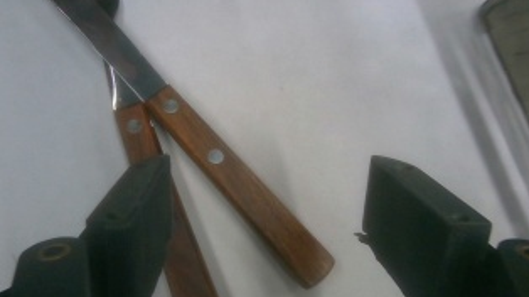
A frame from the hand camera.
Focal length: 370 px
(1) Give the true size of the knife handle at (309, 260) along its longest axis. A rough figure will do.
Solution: 10 centimeters
